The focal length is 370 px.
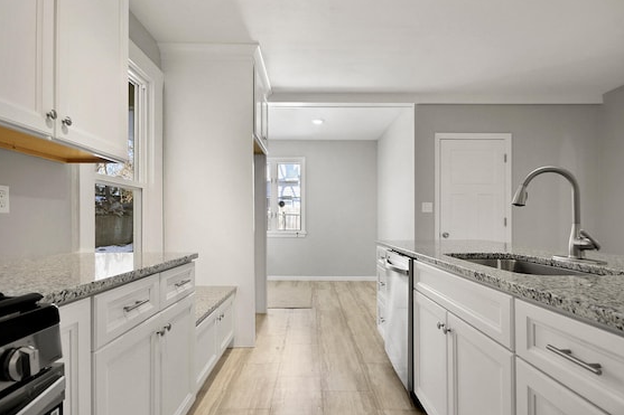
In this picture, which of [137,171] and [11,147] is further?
[137,171]

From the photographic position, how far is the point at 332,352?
2.91 m

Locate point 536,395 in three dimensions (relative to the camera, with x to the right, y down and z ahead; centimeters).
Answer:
(57, 48, 92)

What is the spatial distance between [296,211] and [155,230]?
3.79 metres

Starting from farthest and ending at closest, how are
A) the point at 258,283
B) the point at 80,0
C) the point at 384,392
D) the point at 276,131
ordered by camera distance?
the point at 276,131 > the point at 258,283 > the point at 384,392 > the point at 80,0

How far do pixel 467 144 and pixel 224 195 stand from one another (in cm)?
306

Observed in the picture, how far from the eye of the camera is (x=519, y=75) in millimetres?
3826

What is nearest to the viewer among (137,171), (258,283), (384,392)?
(384,392)

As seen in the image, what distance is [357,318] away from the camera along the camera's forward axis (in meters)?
3.96

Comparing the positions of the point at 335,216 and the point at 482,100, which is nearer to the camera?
the point at 482,100

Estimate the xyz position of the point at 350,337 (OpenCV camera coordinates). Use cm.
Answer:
(35, 119, 330)

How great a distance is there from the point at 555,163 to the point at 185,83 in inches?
168

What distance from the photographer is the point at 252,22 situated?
277cm

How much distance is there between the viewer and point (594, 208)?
14.5 ft

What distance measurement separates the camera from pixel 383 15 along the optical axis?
2681 millimetres

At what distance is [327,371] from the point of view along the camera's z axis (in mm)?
2542

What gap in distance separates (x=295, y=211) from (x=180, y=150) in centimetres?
363

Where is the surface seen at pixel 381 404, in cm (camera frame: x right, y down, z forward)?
(40, 114, 209)

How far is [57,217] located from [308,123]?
400 centimetres

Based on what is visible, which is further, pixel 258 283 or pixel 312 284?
pixel 312 284

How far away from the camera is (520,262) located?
178 cm

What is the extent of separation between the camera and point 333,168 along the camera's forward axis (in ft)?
21.5

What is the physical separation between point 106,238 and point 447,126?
3.85 meters
